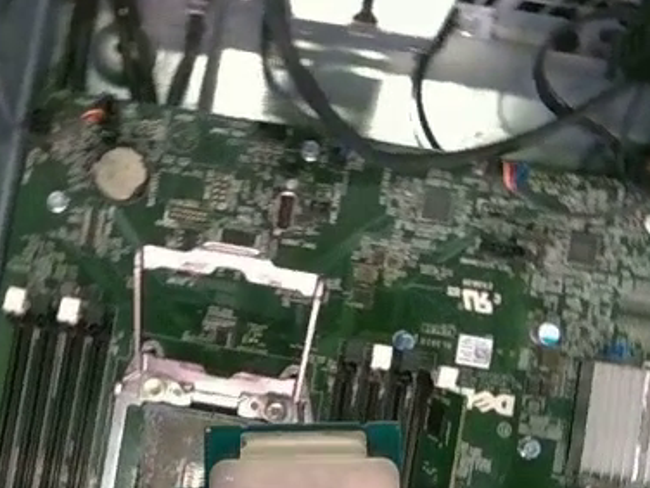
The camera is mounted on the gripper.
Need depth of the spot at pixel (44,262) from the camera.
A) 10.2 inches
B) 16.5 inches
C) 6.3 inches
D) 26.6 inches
A
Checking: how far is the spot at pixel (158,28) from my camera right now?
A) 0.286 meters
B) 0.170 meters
A
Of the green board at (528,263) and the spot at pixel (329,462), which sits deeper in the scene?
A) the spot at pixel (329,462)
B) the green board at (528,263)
B
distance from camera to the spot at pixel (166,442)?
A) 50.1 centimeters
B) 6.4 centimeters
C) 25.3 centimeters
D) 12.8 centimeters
C
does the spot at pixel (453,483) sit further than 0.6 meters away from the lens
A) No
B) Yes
A
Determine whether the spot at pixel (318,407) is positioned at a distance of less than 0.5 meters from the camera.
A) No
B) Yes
B
